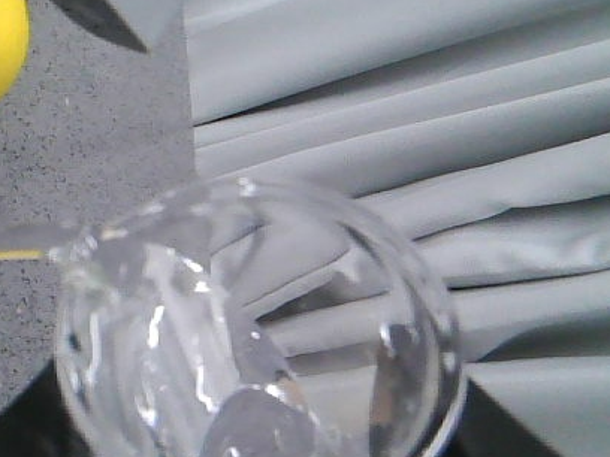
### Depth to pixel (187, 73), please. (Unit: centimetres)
Its depth is about 66.2 centimetres.

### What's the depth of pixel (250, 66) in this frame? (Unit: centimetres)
It's roughly 64.6 centimetres from the lens.

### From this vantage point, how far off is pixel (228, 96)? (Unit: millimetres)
Approximately 650 millimetres.

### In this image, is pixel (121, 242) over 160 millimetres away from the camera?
no

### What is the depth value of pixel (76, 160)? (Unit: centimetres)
Approximately 45.9 centimetres.

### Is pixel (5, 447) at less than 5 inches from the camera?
yes

